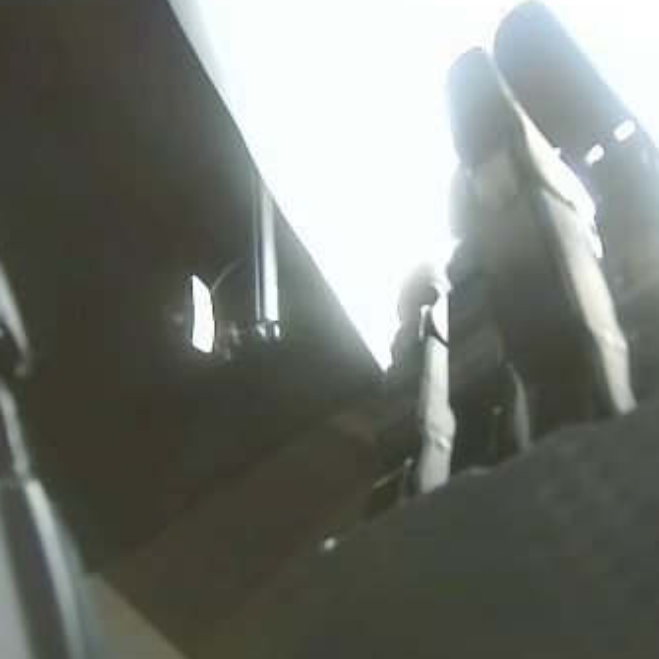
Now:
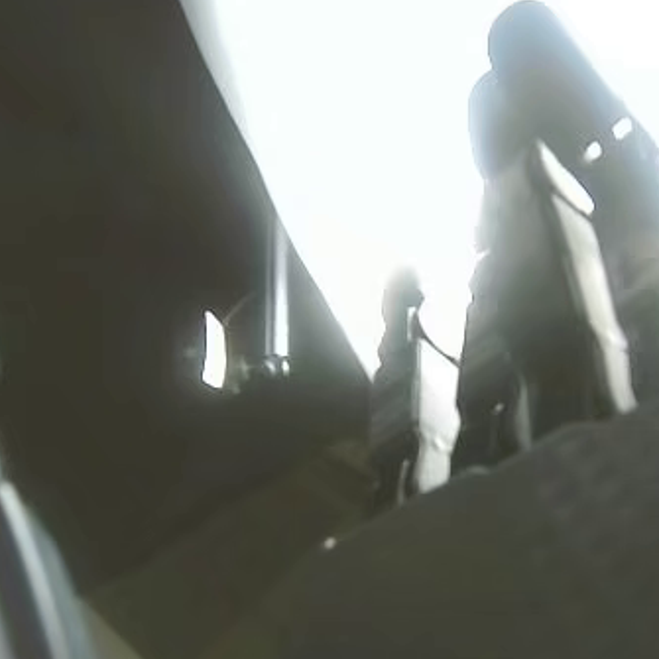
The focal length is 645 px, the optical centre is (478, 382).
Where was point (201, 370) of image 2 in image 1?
[190, 335]
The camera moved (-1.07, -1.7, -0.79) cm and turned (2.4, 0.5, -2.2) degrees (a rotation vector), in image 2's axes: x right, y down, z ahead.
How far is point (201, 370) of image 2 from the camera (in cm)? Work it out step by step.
In image 1: (190, 335)
Lens distortion: small
Corrected for the turn = (190, 335) rotated by (-2.4, -0.5, 2.2) degrees = (185, 351)
Shift in y = 351 − 370 = -19 px
Pixels from centre = 351 − 382 = -31 px
Depth = (focal length × move down − pixels from centre × move ahead) / shift = (645 × (-1.7) − (-31) × (-0.79)) / (-19) = (-1096.5 − 24.49) / (-19) = -1120.99 / (-19) = 59.0 cm
